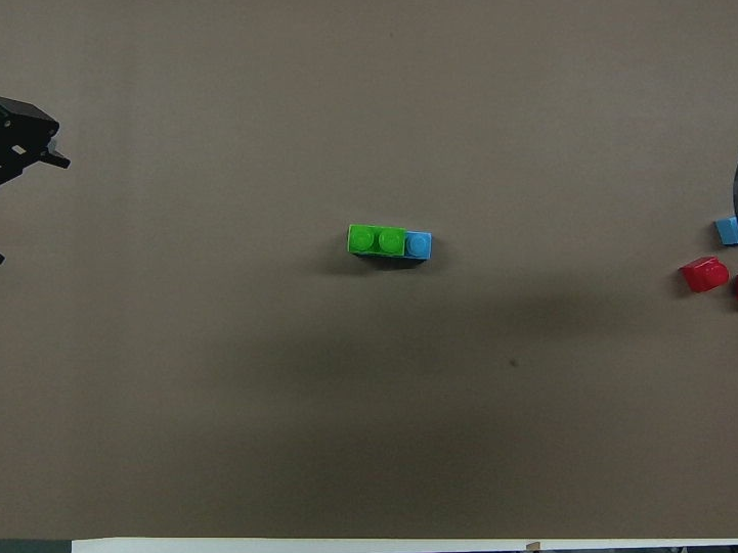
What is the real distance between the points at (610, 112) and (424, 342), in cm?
36.5
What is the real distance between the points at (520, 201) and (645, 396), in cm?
27.3
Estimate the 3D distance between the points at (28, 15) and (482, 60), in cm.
57.5
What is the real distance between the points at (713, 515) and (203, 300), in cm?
65.0
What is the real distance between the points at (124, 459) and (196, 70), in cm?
47.4
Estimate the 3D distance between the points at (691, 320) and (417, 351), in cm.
33.1
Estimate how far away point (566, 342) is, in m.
0.841
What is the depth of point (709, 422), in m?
0.822
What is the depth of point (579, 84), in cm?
87.6
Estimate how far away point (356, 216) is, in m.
0.852
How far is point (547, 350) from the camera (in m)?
0.839
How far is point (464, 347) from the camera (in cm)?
84.1
